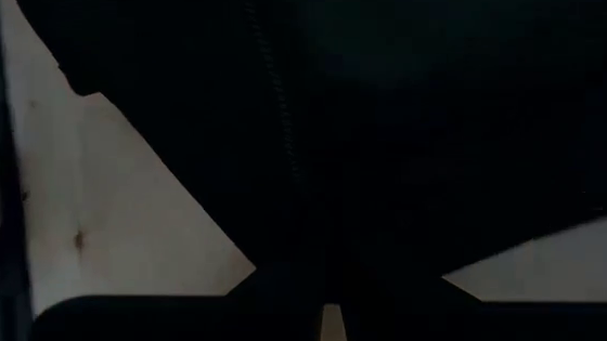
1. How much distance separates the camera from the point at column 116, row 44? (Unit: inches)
5.2
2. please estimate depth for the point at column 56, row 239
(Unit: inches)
4.9
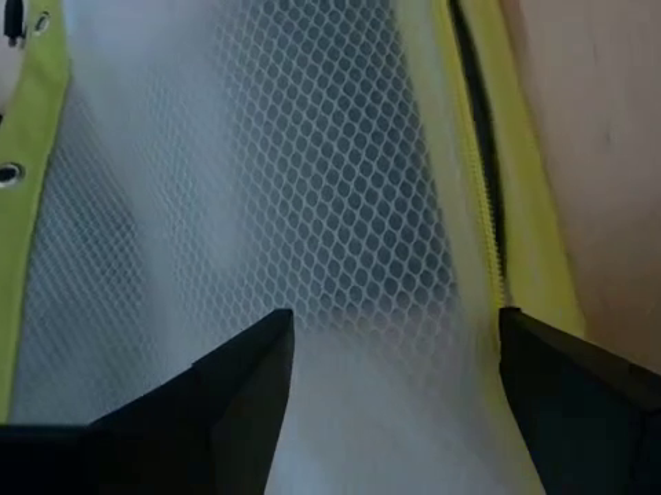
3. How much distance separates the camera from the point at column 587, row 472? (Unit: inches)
2.7
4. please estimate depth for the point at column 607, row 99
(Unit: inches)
4.6
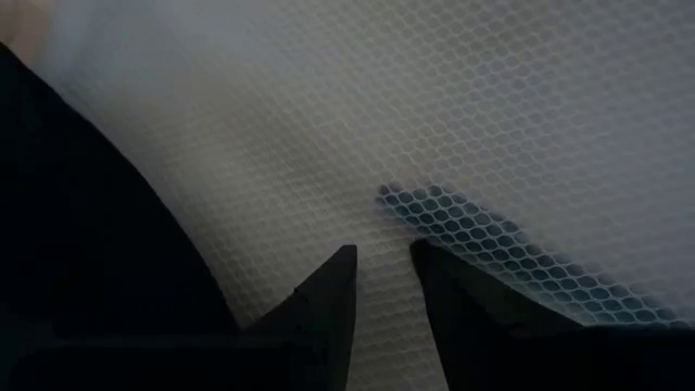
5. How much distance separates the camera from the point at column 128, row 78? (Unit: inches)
5.2
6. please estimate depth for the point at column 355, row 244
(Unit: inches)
4.4
